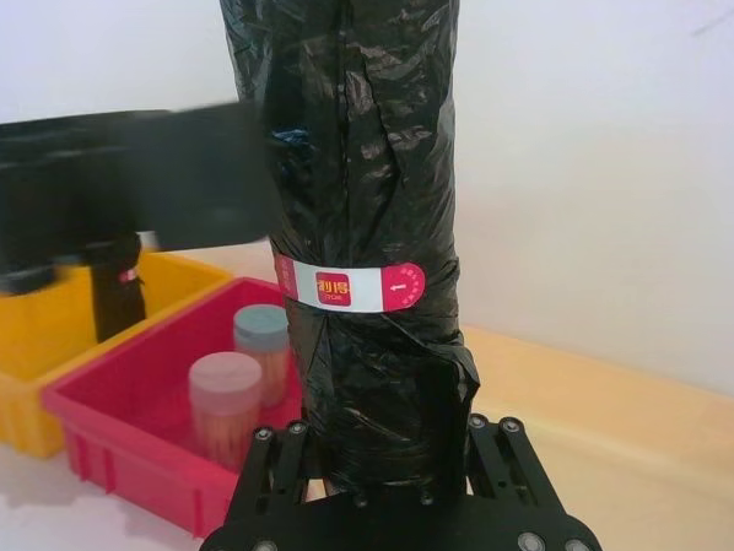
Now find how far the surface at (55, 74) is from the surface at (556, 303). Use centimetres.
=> 65.7 centimetres or so.
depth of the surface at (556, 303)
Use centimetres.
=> It's 48.5 centimetres away.
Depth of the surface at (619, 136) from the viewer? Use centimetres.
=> Somewhere near 42.0 centimetres.
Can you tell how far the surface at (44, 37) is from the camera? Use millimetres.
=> Roughly 588 millimetres.
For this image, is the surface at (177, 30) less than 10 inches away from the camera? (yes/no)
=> No.
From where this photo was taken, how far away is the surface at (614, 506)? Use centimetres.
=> Looks like 38.3 centimetres.
